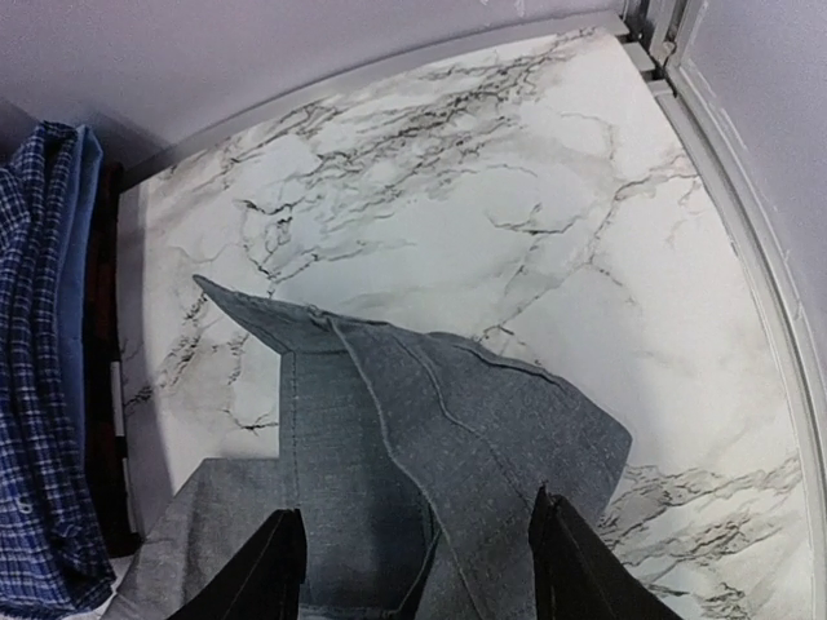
- gap fingertips the grey cloth located at (408, 426): 0.042 m
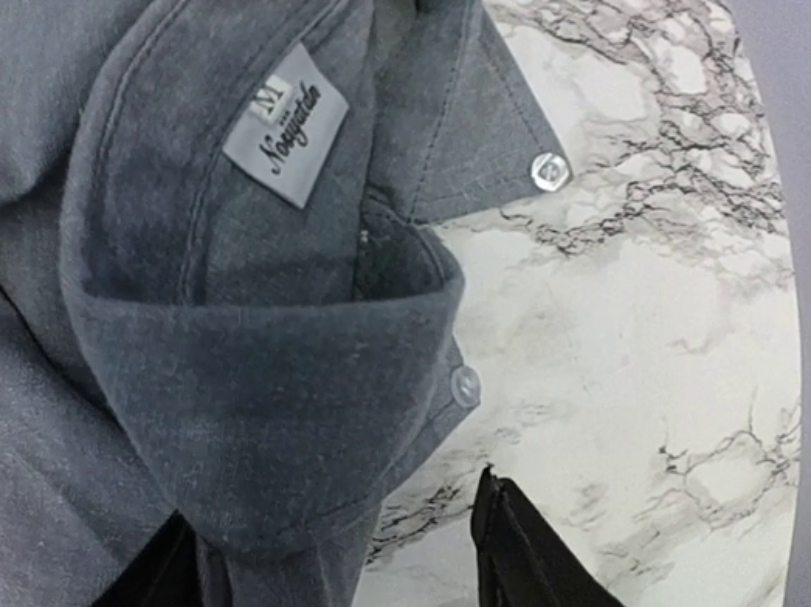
- gap fingertips the grey shirt located at (107, 333): 0.055 m
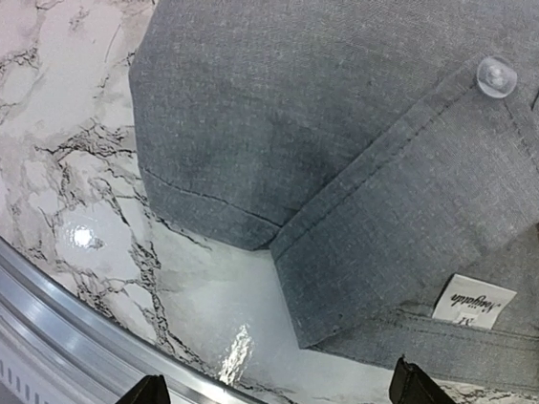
- gap fingertips the pale round button located at (497, 78): 0.112 m
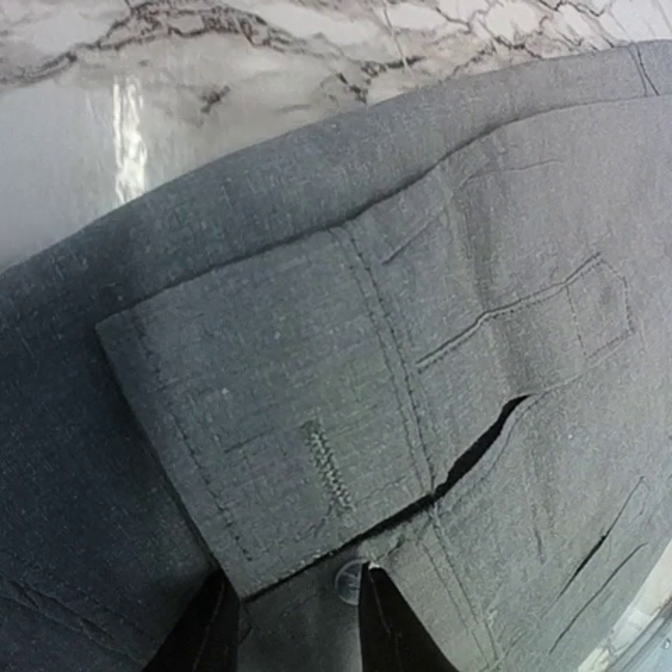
- gap fingertips the grey cloth located at (259, 360): 0.051 m
